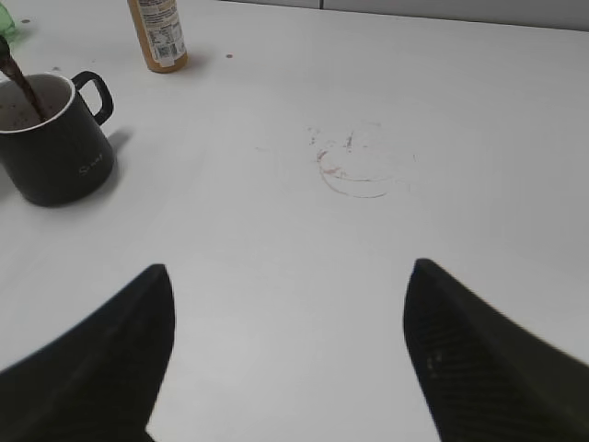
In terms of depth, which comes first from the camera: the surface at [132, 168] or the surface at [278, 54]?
surface at [132, 168]
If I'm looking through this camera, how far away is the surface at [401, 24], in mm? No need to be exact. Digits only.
605
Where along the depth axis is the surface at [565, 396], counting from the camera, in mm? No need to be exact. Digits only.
64
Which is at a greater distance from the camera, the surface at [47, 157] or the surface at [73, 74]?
surface at [73, 74]
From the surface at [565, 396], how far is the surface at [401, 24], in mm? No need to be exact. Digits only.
612
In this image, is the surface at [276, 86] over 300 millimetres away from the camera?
yes
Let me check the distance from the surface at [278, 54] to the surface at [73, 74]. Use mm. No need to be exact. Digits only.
248
